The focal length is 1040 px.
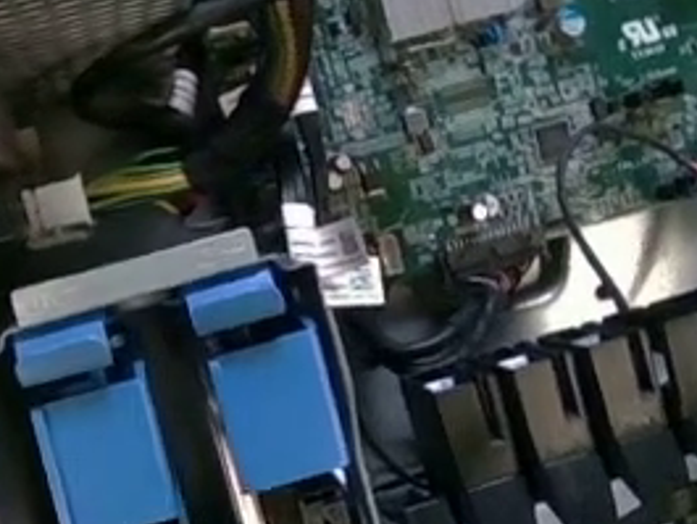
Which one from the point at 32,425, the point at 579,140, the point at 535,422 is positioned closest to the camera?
the point at 32,425

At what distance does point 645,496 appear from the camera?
0.266 metres

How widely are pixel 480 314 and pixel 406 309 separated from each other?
2.4 centimetres

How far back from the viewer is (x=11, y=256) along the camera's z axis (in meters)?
0.228

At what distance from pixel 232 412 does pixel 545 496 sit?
0.363ft

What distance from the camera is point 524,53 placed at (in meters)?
0.343

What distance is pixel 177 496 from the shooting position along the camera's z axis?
0.188 metres

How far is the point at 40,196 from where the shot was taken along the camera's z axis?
229mm

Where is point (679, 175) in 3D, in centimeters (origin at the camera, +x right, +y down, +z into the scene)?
(10.8, -2.8, 35.5)

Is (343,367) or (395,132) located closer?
(343,367)

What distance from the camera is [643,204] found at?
353 millimetres

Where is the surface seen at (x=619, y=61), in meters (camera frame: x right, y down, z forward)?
(0.087, -0.065, 0.350)

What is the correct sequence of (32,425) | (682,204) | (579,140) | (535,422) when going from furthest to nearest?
(682,204), (579,140), (535,422), (32,425)

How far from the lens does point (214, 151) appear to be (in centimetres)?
25.4

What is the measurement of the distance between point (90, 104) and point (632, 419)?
15.9 centimetres

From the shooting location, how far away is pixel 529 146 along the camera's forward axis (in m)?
0.344

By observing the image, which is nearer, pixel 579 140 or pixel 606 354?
pixel 606 354

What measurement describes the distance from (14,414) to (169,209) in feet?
0.285

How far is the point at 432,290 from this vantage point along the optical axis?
341 millimetres

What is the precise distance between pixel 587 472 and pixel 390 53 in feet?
0.471

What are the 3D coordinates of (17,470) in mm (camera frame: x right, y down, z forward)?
(-61, 38, 184)

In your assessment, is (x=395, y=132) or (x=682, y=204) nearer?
(x=395, y=132)

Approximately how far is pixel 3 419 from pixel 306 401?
0.182ft
